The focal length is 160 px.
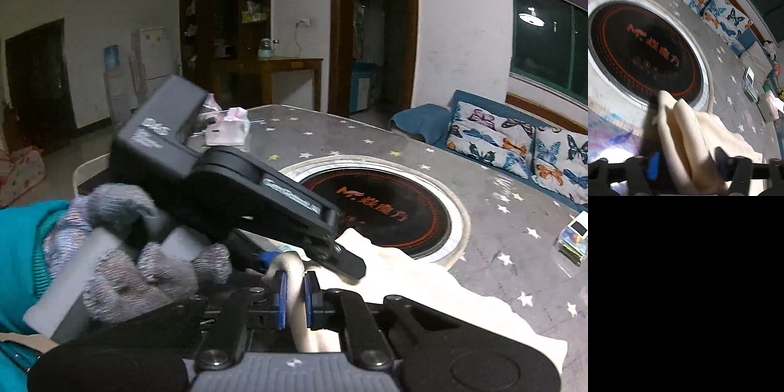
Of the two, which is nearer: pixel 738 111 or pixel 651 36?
pixel 651 36

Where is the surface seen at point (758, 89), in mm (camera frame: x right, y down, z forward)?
(317, -42, 665)

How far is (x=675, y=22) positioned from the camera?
356 millimetres

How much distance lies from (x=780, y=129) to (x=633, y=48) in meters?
2.142

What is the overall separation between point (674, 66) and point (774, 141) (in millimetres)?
497

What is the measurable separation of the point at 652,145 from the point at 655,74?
0.342 ft

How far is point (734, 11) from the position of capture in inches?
67.58

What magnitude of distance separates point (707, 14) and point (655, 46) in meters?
1.714

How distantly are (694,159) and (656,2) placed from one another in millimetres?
357

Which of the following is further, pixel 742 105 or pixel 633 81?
pixel 742 105

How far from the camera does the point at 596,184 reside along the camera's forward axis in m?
0.058

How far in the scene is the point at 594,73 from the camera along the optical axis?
0.501 ft

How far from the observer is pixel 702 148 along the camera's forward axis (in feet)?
0.467

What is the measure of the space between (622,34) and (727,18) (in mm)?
1874

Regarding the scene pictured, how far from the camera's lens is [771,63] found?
2.314 meters

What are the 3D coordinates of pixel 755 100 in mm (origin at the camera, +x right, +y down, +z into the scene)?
(220, 5, 484)

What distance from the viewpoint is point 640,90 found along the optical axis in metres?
0.192

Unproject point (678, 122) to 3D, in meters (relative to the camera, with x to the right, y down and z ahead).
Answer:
(-0.007, 0.024, 0.161)

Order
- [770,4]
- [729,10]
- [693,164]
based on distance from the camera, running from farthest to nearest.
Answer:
1. [770,4]
2. [729,10]
3. [693,164]

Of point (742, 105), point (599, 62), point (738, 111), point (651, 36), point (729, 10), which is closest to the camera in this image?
point (599, 62)

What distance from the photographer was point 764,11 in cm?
243.9

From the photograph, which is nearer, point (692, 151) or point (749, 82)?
point (692, 151)

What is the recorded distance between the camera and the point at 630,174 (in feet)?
0.253
